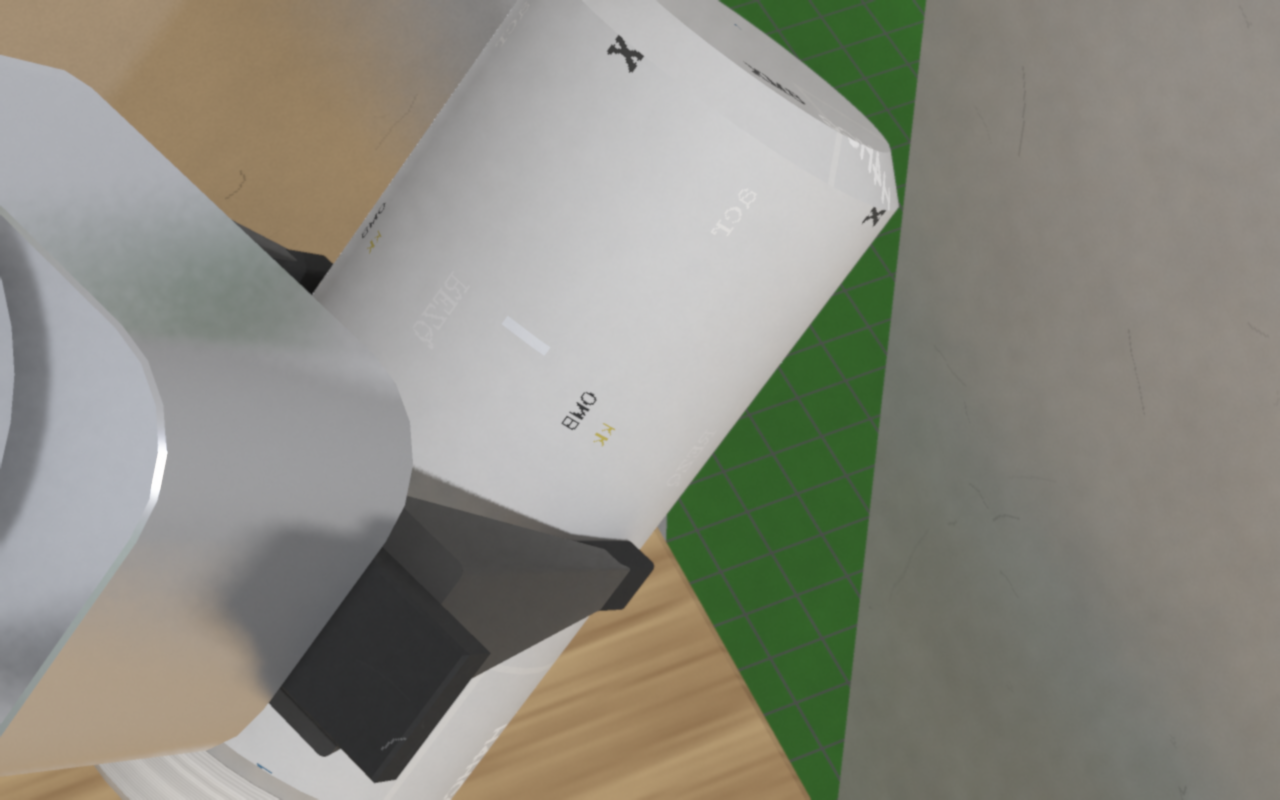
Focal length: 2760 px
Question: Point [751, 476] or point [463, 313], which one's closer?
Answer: point [463, 313]

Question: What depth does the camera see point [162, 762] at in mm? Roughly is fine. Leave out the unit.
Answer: 410

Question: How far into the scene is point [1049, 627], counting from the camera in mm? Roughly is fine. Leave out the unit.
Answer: 780

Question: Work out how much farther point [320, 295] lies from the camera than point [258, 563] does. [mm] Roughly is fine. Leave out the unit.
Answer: 110

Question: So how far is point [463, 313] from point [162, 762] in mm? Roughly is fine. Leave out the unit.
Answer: 84

